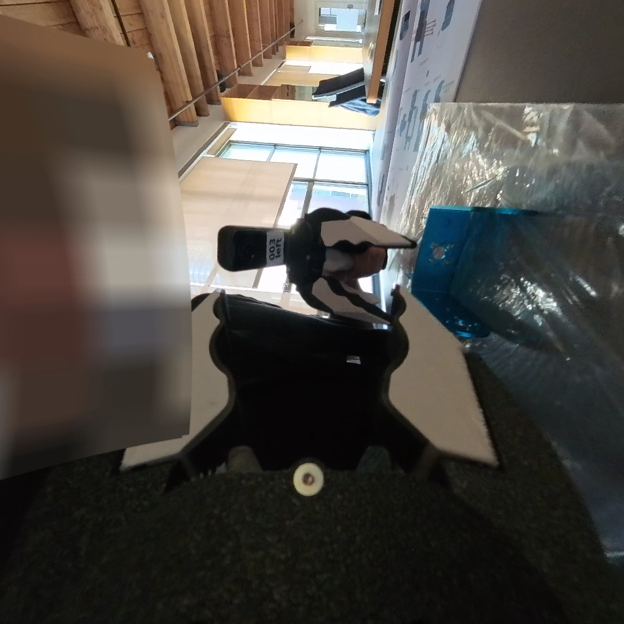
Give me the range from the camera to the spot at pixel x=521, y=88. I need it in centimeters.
12.7 centimeters.
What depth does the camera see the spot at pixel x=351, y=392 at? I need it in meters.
0.293 meters.
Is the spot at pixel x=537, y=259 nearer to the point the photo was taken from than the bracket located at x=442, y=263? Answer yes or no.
Yes.
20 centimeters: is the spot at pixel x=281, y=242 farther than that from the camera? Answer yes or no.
Yes.
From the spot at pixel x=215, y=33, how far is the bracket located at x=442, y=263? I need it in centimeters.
674.5 centimeters.
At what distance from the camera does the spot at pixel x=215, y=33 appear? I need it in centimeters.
455.4 centimeters.
